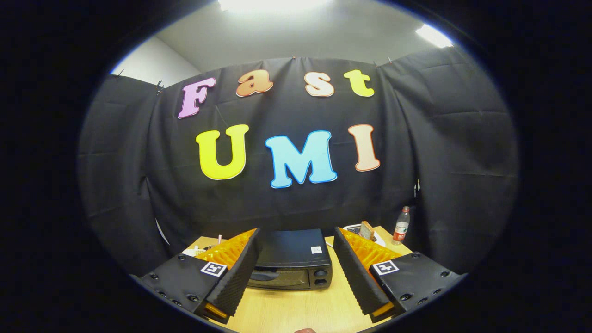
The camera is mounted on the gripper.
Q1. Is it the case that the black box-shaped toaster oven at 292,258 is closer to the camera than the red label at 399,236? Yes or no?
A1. yes

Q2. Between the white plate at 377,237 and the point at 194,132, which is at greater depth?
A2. the point at 194,132

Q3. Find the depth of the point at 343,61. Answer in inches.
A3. 31.2in

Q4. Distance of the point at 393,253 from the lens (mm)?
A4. 75mm

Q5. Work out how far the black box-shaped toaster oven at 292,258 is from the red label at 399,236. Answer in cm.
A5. 45.5cm

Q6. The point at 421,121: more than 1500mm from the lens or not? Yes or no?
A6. no

